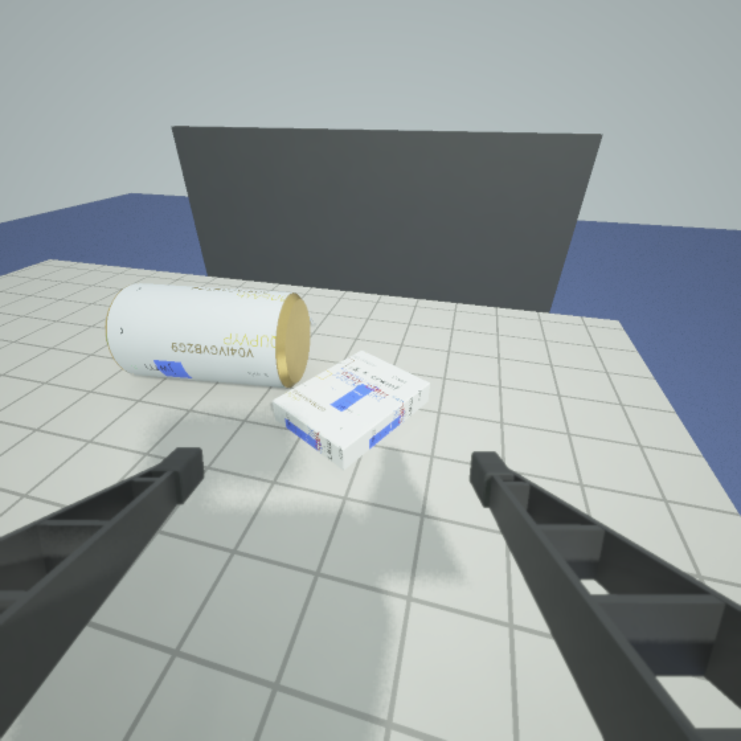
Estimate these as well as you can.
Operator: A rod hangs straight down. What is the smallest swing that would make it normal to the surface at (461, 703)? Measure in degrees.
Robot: 0
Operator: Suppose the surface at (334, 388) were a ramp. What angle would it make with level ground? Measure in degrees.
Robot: 0
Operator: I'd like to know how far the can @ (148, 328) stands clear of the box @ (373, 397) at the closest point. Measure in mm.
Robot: 8
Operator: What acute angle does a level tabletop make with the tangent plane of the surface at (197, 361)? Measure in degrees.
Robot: 87
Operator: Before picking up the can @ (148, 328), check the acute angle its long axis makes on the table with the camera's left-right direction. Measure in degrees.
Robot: 8
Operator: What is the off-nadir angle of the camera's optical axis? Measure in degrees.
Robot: 56
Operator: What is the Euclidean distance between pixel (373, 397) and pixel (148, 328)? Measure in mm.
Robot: 149
